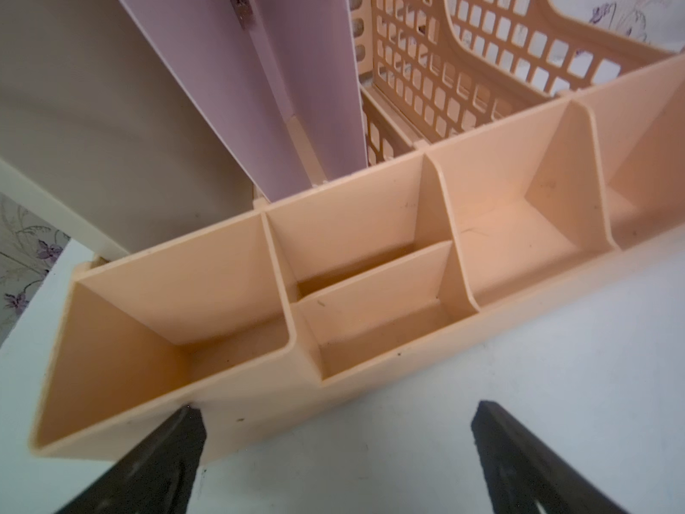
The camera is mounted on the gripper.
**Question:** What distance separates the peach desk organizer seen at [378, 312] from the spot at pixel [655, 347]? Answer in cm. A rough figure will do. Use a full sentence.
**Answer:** Measured in 3D, the distance from the peach desk organizer seen at [378, 312] to the spot at pixel [655, 347] is 15 centimeters.

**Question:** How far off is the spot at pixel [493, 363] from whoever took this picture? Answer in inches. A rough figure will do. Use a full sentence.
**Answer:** Along the camera's viewing axis, the spot at pixel [493, 363] is 7 inches out.

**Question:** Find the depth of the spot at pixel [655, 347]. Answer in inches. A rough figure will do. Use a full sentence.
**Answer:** The range from the camera to the spot at pixel [655, 347] is 6 inches.

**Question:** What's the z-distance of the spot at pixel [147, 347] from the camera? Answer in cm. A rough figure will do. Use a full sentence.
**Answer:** The range from the camera to the spot at pixel [147, 347] is 15 centimeters.

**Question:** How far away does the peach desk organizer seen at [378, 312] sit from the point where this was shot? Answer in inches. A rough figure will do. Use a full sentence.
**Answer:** In camera coordinates, the peach desk organizer seen at [378, 312] has a depth of 6 inches.

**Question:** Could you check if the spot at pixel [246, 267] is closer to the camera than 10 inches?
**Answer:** yes

